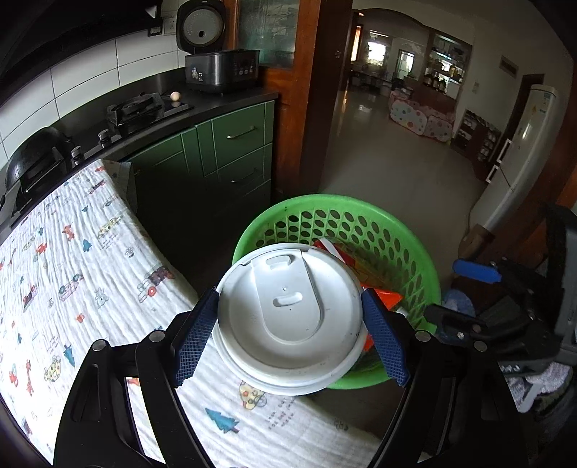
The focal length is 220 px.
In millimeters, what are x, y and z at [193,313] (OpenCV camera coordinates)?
(-44, 36, 88)

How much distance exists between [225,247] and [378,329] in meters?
1.080

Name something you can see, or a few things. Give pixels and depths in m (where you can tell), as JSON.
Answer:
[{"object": "white lidded cup", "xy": [289, 317], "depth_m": 0.107}, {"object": "counter", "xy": [90, 270]}, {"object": "green basket", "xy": [252, 230], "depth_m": 0.280}]

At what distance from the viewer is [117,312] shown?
0.169 metres

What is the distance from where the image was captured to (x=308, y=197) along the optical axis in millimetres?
332

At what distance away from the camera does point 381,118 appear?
308.5 cm

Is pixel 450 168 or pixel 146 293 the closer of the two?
pixel 146 293

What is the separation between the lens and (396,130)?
2798 mm

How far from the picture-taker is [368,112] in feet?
10.464

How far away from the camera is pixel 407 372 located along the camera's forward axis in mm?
58

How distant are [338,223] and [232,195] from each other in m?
0.685

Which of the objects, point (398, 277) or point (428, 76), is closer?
point (398, 277)

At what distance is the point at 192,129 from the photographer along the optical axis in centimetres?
60.1

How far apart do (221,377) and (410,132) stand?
12.215ft

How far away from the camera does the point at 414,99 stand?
3384 millimetres

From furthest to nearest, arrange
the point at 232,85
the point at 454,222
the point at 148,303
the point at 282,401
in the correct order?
the point at 454,222 → the point at 232,85 → the point at 148,303 → the point at 282,401

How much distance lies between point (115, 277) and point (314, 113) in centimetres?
95.9

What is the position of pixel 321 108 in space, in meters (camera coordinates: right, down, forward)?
(0.142, -0.574, 0.908)
